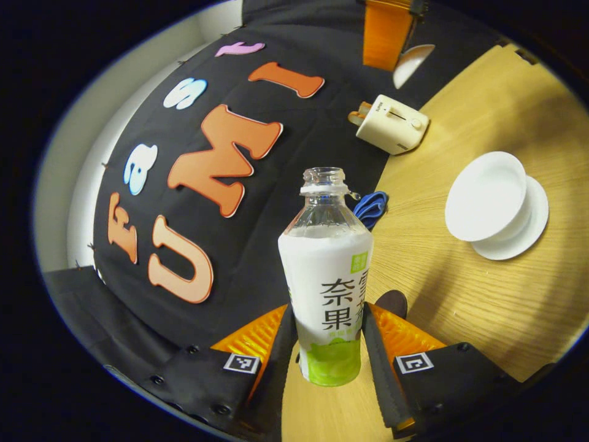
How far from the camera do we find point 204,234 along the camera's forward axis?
0.54m

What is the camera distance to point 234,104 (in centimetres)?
53.9

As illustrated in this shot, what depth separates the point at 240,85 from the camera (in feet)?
1.76

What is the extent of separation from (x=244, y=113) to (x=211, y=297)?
675 mm

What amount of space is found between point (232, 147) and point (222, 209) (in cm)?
21.3

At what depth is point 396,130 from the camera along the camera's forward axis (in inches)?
12.90

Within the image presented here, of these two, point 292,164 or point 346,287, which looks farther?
point 292,164

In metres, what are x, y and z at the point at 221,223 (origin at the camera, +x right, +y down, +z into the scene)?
(-0.215, 0.008, 0.545)

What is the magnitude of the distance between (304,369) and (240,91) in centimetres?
80.9

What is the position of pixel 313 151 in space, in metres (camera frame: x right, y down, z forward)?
(0.053, -0.240, 0.559)

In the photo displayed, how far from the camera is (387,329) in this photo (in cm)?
9.0

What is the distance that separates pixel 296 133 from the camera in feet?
1.81

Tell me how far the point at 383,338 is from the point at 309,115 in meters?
0.66

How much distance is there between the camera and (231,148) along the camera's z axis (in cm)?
54.0

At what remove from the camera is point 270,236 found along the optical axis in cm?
55.8

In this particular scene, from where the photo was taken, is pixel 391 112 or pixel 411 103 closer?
pixel 391 112

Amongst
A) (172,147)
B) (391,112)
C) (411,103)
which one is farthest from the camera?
(172,147)

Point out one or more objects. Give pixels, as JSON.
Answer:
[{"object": "open teacup", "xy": [489, 196]}, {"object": "water bottle", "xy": [326, 276]}]
